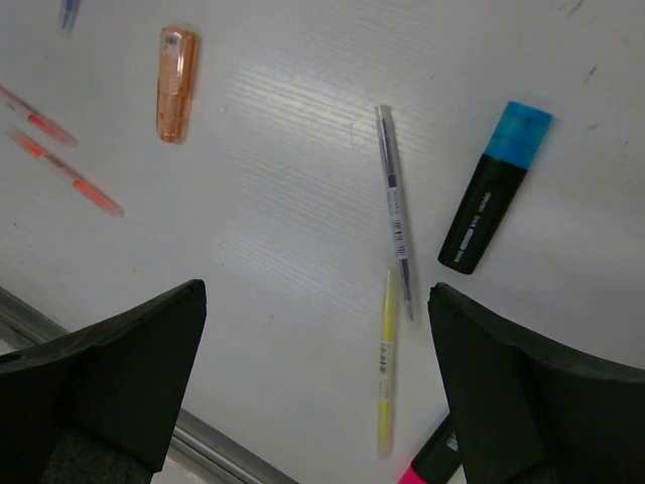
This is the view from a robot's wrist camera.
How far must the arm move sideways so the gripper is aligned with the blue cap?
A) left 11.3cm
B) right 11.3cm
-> B
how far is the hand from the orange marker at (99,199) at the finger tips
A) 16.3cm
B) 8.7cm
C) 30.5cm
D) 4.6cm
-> C
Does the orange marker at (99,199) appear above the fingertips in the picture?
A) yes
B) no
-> A
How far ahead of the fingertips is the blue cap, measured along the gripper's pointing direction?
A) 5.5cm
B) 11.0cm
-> B
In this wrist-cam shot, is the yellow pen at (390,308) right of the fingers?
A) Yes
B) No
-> A
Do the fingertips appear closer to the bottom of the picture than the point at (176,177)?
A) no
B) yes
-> B
